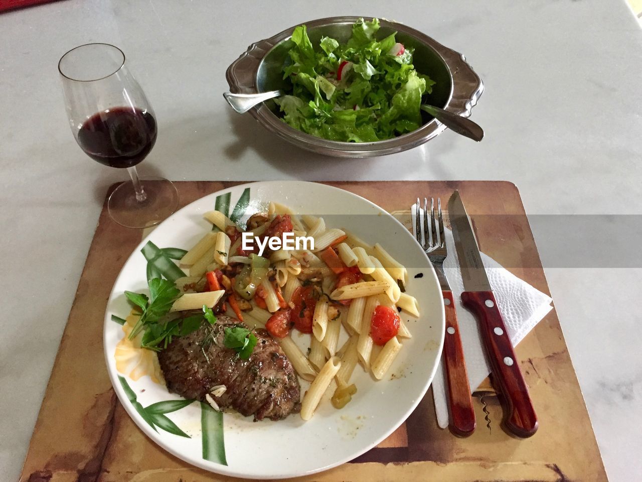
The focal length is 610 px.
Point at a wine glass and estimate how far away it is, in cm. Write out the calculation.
Location: (116, 129)
Edges: (82, 45), (153, 224)
Span in pixels = √((153 - 82)² + (224 - 45)²) = 193 px
True span ≈ 15.9 cm
Distance = focal length · true span / span in pixels = 610 · 15.9 / 193 = 50.3 cm
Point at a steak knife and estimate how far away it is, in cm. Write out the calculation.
Location: (490, 326)
Edges: (450, 199), (527, 436)
Span in pixels = √((527 - 450)² + (436 - 199)²) = 249 px
True span ≈ 19.2 cm
Distance = focal length · true span / span in pixels = 610 · 19.2 / 249 = 47.0 cm
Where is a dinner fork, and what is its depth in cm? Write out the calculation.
Location: (451, 336)
Edges: (424, 197), (467, 436)
Span in pixels = √((467 - 424)² + (436 - 197)²) = 243 px
True span ≈ 18.3 cm
Distance = focal length · true span / span in pixels = 610 · 18.3 / 243 = 45.9 cm
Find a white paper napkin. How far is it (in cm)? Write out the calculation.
Location: (511, 310)
Edges: (444, 428), (504, 268)
Span in pixels = √((504 - 444)² + (428 - 268)²) = 171 px
True span ≈ 13.8 cm
Distance = focal length · true span / span in pixels = 610 · 13.8 / 171 = 49.2 cm
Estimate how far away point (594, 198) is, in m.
0.601
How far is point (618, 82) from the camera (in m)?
0.701
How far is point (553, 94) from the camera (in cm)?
69.5
